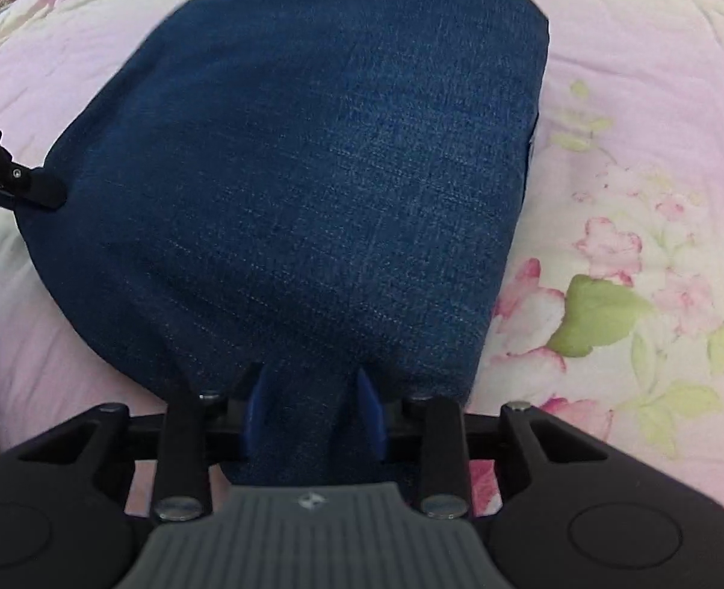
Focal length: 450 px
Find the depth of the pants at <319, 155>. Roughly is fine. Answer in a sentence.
The pants at <319, 155> lies at roughly 0.16 metres from the camera.

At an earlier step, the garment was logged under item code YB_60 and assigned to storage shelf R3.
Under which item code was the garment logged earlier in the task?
The garment was logged under item code YB_60.

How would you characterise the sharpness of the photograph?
The image is somewhat soft and lacks fine, crisp detail.

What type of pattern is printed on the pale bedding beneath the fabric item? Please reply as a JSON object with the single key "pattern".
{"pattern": "floral"}

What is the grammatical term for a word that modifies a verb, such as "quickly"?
An adverb

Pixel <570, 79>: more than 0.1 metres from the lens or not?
Yes.

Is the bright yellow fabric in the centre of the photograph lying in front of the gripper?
The fabric there is dark blue, not yellow.

